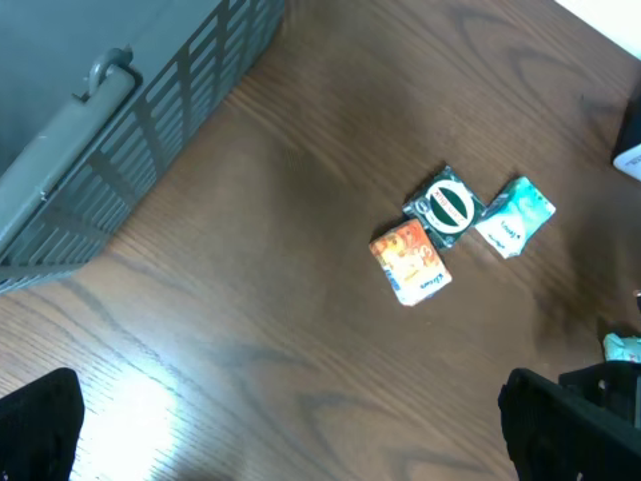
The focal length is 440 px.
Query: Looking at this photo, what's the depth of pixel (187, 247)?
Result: 41.9 centimeters
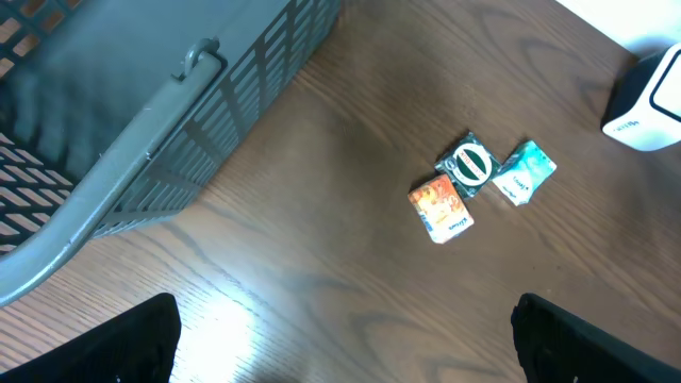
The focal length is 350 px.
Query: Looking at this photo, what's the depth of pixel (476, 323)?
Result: 45.1 centimeters
